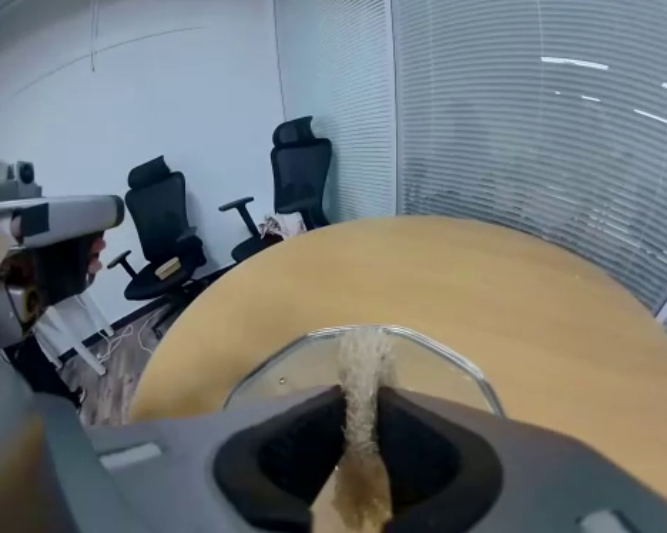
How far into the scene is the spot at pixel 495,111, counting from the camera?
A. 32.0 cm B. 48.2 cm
B.
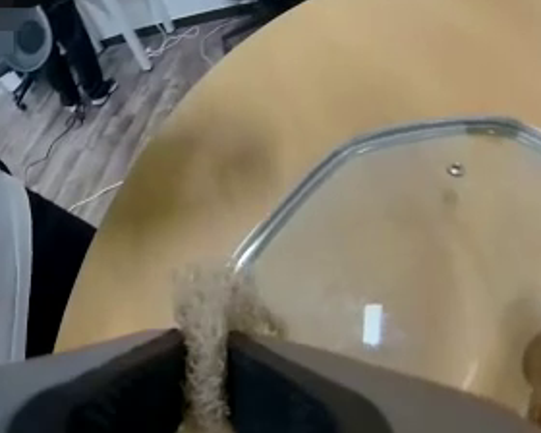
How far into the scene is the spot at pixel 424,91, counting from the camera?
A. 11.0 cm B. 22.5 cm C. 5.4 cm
B.
